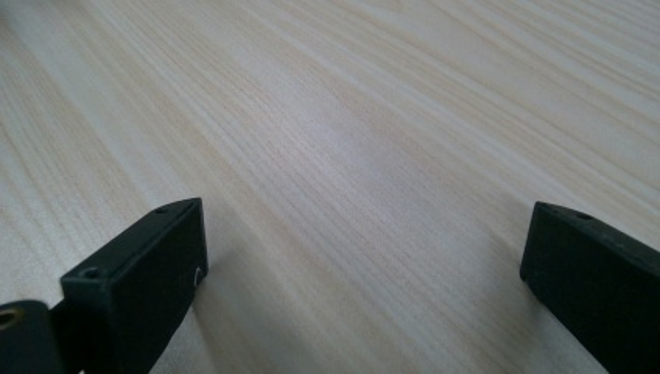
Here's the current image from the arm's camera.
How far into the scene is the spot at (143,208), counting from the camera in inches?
Around 4.2 inches.
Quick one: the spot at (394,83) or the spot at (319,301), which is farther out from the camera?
The spot at (394,83).
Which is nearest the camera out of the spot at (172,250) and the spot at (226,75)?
The spot at (172,250).
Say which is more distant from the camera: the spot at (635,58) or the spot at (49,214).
The spot at (635,58).
